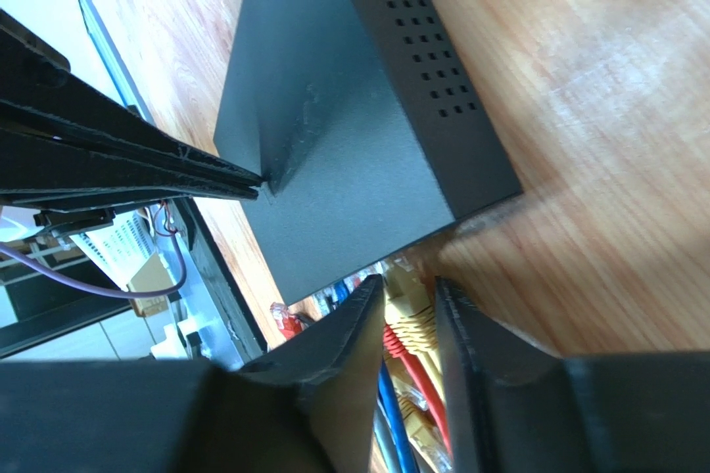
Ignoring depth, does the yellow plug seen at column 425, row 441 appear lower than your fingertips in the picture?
Yes.

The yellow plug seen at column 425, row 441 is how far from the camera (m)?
0.184 meters from the camera.

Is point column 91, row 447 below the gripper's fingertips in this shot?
Yes.

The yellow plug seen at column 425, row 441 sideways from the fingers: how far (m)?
Roughly 0.005 meters right for the yellow plug seen at column 425, row 441.

